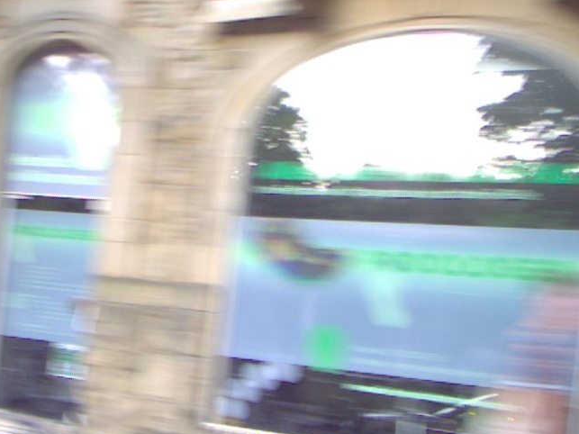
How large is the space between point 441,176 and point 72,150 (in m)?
3.28

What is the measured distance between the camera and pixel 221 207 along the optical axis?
7.44 m

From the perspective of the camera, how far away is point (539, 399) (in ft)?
14.6

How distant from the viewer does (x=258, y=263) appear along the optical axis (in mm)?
7265

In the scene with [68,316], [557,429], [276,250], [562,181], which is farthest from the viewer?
[68,316]

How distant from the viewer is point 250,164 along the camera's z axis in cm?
787

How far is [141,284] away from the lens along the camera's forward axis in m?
7.48

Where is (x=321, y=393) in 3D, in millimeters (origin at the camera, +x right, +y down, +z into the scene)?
(413, 2176, 11450)

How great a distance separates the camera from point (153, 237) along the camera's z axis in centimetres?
755

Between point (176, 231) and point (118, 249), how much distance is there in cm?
55

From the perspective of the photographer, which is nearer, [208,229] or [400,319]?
[400,319]

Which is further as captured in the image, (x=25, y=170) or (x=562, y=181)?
(x=25, y=170)

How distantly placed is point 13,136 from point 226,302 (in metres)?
2.65

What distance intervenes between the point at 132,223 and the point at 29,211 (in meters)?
2.11

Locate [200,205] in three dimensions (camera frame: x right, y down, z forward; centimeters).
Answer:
(-75, -9, 748)

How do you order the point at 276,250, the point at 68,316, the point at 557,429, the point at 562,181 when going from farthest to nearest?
the point at 68,316, the point at 276,250, the point at 562,181, the point at 557,429

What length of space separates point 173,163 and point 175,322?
4.29 ft

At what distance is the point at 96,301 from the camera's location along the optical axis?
751 cm

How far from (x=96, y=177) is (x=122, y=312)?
4.17 feet

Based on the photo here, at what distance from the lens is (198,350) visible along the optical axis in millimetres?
7216

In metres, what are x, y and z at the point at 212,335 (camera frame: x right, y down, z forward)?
(-0.64, 0.93, 7.26)

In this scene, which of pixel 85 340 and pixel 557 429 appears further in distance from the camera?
pixel 85 340

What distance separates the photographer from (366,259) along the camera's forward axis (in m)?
7.02
